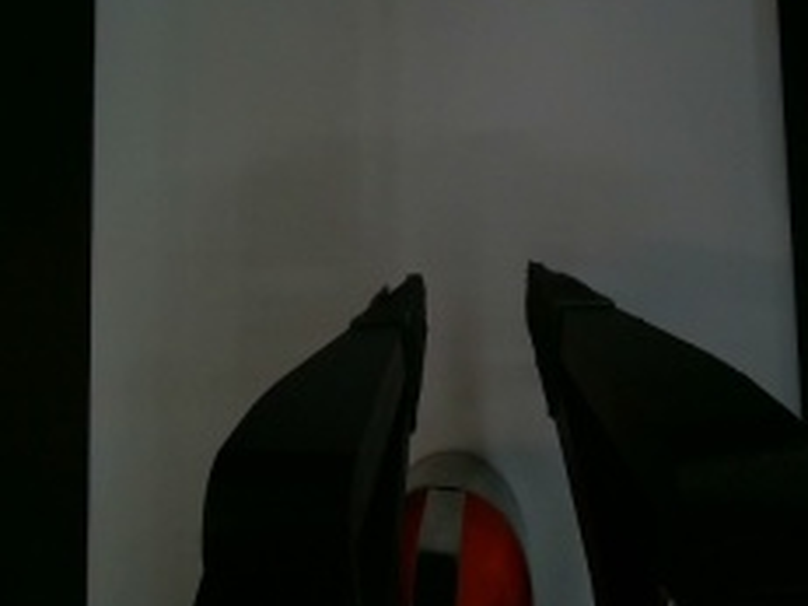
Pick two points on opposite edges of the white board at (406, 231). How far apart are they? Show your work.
True span ≈ 27.5 cm
Edges: (96, 231), (788, 231)
Apparent span = 788 - 96 = 692 px
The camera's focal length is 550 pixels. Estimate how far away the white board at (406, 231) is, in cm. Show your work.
Depth = focal length · true span / apparent span = 550 · 27.5 / 692 = 21.9 cm
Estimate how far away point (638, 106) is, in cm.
21.2
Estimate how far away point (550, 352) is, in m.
0.12
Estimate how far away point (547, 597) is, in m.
0.20
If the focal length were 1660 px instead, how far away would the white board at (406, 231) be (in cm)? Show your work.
Depth = focal length · true span / apparent span = 1660 · 27.5 / 692 = 66.0 cm
